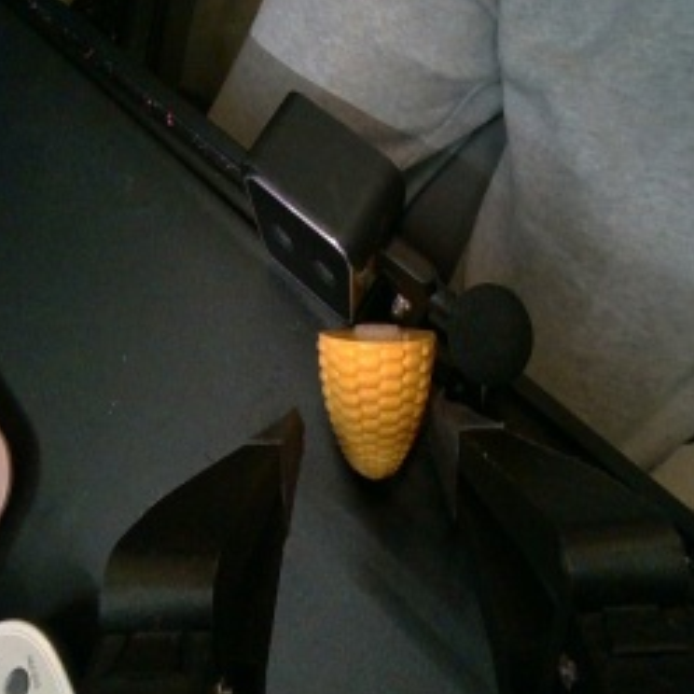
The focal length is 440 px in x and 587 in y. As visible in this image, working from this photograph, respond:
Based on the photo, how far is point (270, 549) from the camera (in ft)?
0.380

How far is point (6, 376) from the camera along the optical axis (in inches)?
7.80

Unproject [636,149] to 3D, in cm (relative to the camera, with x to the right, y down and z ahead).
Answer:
(18.1, -9.3, 27.6)

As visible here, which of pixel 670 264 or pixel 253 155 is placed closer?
pixel 253 155

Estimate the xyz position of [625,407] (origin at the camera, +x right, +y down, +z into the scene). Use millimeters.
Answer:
(183, 30, 288)

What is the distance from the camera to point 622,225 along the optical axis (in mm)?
277

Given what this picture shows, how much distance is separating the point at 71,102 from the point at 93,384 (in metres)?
0.106

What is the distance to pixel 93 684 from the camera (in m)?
0.067

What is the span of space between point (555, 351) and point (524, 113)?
0.449ft

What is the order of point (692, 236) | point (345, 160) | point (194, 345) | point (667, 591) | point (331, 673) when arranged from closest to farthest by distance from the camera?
point (667, 591) → point (345, 160) → point (331, 673) → point (194, 345) → point (692, 236)

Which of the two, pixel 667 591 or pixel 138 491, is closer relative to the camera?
pixel 667 591

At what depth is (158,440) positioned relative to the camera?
18.2 centimetres

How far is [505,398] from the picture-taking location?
0.544 ft

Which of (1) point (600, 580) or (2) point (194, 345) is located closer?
(1) point (600, 580)

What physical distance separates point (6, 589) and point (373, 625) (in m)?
0.163

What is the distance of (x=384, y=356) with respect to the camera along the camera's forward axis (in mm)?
127

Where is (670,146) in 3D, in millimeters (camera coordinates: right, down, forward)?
(196, -91, 269)

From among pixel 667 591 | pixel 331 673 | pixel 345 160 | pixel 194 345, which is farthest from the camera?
pixel 194 345

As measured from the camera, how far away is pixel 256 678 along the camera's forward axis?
0.099 meters

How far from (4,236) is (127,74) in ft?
0.278

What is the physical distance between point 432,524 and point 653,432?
217mm

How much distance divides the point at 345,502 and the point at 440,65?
28.8 centimetres

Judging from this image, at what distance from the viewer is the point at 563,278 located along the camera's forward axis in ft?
0.969
